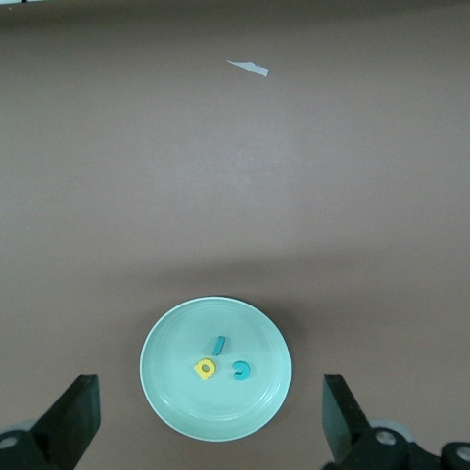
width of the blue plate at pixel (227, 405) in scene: 19.7 cm
